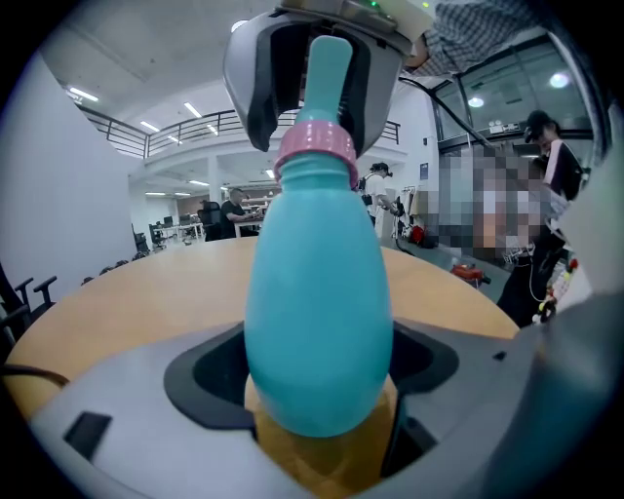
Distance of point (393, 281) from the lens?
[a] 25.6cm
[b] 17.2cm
[a] 25.6cm
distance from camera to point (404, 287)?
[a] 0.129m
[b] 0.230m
[b] 0.230m
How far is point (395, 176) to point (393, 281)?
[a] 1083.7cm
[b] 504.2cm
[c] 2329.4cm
[b] 504.2cm
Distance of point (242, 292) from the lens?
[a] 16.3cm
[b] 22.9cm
[b] 22.9cm
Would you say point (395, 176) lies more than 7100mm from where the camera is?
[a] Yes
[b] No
[b] No
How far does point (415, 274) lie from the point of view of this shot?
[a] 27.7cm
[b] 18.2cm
[a] 27.7cm
